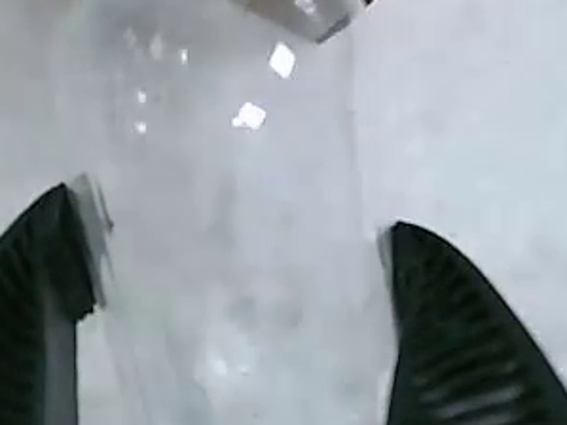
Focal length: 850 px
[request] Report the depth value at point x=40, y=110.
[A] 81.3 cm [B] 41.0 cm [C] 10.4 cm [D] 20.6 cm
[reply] D
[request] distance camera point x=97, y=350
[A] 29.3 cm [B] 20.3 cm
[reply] B
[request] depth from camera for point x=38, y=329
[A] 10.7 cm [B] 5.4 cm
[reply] A
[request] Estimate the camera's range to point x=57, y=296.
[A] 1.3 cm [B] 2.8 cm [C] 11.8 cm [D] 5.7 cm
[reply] C
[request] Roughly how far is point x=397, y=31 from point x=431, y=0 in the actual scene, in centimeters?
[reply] 1.4 cm
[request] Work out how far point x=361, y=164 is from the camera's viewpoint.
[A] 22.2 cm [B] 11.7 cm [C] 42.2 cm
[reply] A
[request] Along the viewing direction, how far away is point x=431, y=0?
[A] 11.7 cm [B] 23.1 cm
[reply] B
